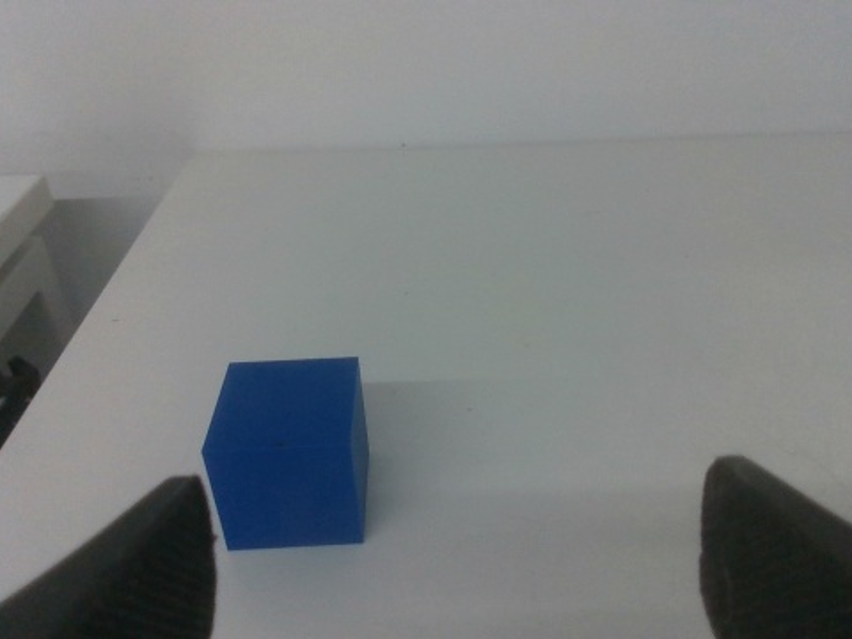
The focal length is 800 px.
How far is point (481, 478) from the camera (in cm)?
32.3
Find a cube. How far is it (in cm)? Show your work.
Location: (290, 451)
Edges: (280, 360), (290, 548)
Span in pixels = √((290 - 280)² + (548 - 360)²) = 188 px
Real span ≈ 6.9 cm
Depth = focal length × real span / span in pixels = 800 × 6.9 / 188 = 29.4 cm
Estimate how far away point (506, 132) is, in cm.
60.8
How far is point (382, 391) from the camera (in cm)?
37.2
